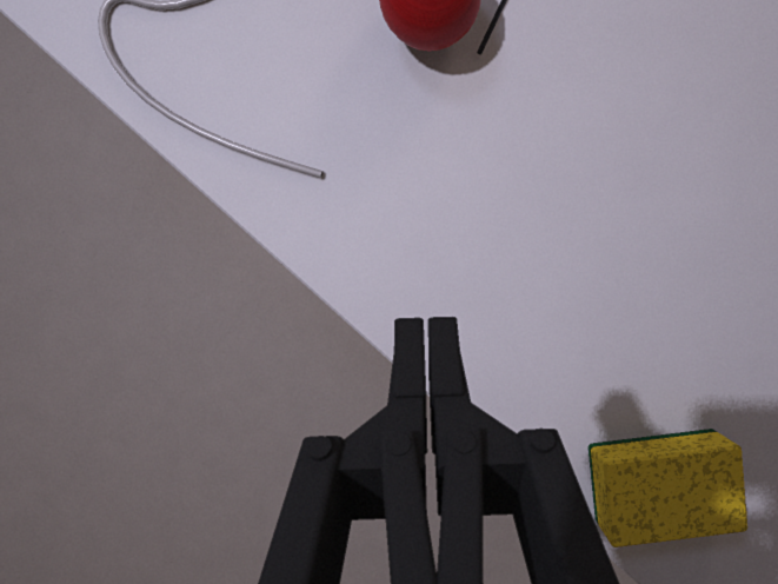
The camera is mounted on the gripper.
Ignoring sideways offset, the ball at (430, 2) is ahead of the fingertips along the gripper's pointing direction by 254 mm.
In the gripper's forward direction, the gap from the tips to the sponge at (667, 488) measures 71 mm.
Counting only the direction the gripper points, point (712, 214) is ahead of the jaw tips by 219 mm.
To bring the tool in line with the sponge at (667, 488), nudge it right.
